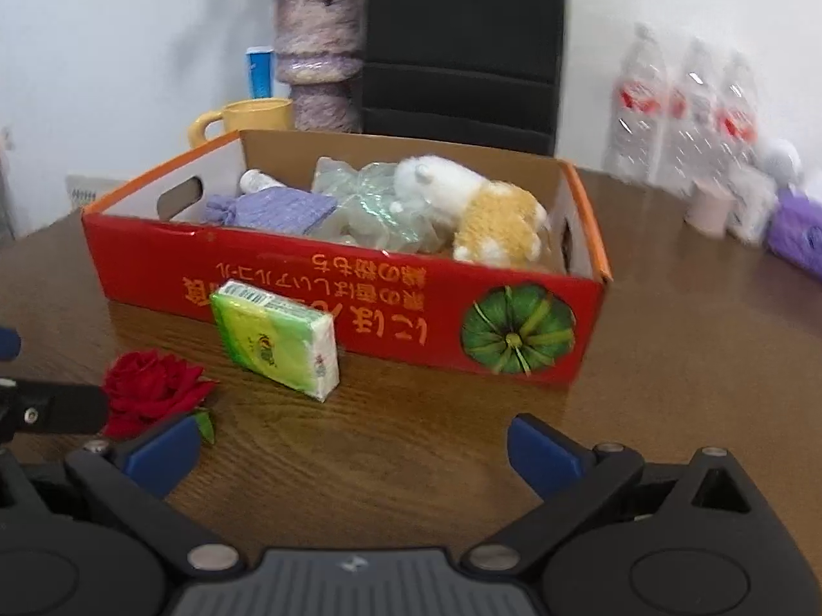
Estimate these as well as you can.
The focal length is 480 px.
Operator: Suppose a depth-based mist overlay is applied to the picture. Which of the yellow mug or the white-and-yellow plush toy would be hidden more by the mist?
Robot: the yellow mug
Operator: Suppose a calibration error shifted a marker from the yellow mug to the white-and-yellow plush toy. In which direction is the shift, right or left?
Robot: right
Operator: To slide the green tissue pack until it touches the white-and-yellow plush toy, which way, right or left, must the green tissue pack be pushed as seen in the image?
Robot: right
Operator: For the green tissue pack and the yellow mug to be equally far from the camera by moving only the yellow mug, should the yellow mug go away from the camera or toward the camera?
Robot: toward the camera
Operator: If you index the photo as a matrix with rows counted from the top, does the white-and-yellow plush toy sit in an earlier row than the yellow mug?
Robot: no
Operator: If a marble started at the yellow mug and rolled straight toward the right edge of the photo, would it cross the photo's centre line?
Robot: yes
